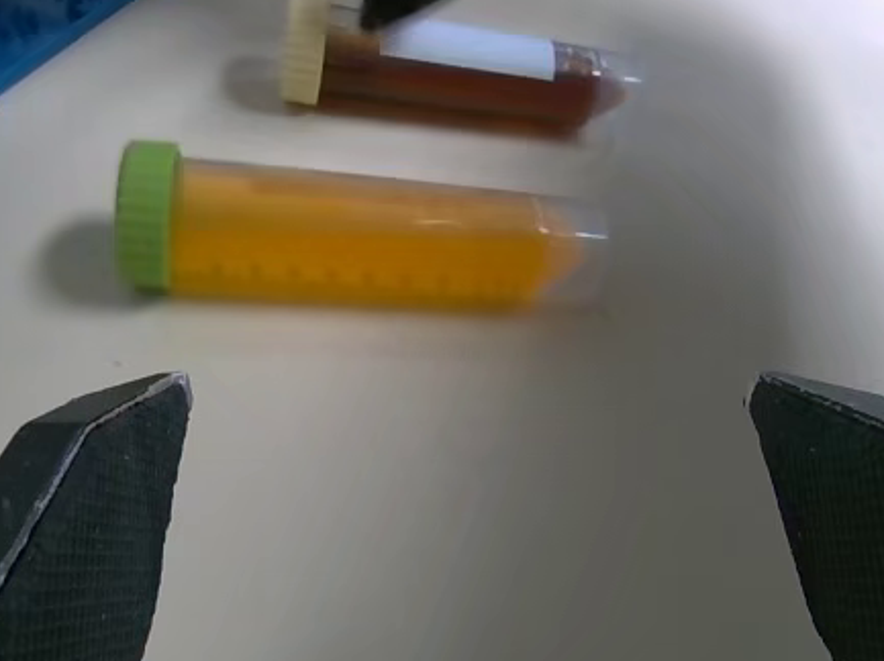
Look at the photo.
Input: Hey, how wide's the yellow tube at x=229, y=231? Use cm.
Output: I'd say 3.2 centimeters.
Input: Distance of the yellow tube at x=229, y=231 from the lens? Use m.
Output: Maybe 0.184 meters.
